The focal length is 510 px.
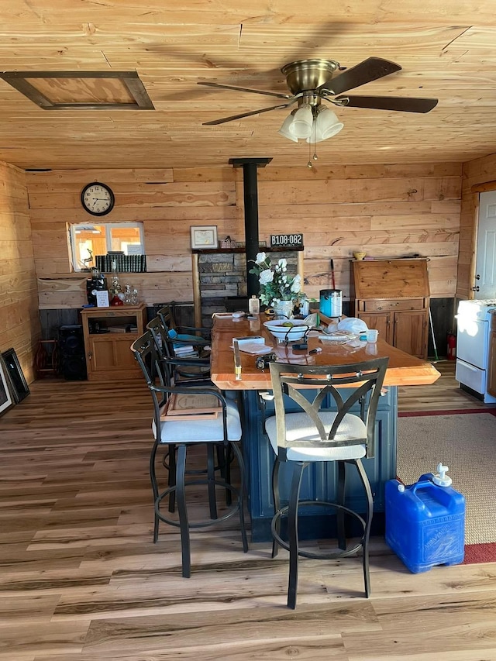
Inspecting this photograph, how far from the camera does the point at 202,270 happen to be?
6.32 m

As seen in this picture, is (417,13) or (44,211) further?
(44,211)

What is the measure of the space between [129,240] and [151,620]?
16.9ft

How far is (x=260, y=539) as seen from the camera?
272cm

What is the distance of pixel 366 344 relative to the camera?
110 inches

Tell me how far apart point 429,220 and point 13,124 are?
498 centimetres

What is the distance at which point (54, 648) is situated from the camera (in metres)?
2.05

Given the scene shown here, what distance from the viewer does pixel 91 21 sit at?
2.07 meters

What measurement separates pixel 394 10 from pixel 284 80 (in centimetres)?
95

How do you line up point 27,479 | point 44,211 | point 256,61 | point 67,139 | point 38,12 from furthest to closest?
point 44,211
point 67,139
point 27,479
point 256,61
point 38,12

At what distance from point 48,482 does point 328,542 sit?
1.96 meters

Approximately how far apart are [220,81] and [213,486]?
230 cm

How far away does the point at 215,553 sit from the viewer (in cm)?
264

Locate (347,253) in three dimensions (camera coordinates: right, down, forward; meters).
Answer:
(1.29, -1.00, 6.64)

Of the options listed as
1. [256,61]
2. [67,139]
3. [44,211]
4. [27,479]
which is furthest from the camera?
[44,211]

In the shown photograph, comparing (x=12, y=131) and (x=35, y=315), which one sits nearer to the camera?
(x=12, y=131)

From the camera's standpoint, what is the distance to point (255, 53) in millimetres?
2479

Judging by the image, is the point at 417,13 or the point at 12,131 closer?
the point at 417,13

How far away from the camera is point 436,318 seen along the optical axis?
680 cm

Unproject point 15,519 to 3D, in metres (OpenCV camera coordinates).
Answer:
(-1.37, 1.12, 3.03)

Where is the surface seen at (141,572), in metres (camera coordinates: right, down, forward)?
(-0.52, 1.18, 2.51)

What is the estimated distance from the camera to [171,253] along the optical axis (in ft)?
21.2

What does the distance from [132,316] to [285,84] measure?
3.97 m
